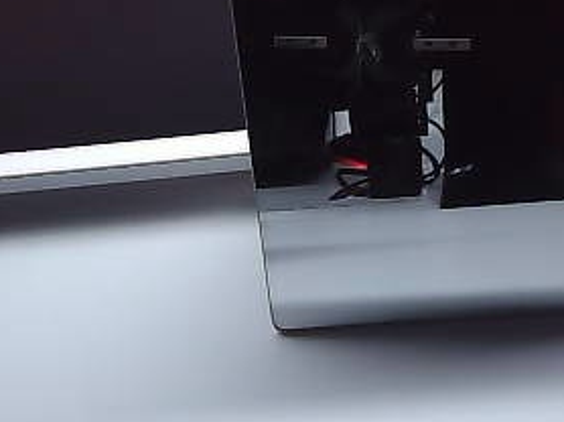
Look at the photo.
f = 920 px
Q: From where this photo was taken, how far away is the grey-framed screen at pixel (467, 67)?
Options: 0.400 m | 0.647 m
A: 0.400 m
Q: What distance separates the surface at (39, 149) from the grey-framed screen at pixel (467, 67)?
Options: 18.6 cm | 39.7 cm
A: 39.7 cm
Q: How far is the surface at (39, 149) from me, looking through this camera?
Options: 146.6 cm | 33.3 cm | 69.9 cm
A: 69.9 cm
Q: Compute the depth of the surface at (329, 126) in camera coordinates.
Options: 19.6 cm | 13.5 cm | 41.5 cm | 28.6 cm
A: 41.5 cm
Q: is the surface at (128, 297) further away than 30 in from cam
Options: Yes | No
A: No
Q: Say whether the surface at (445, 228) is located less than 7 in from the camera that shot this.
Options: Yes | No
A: No
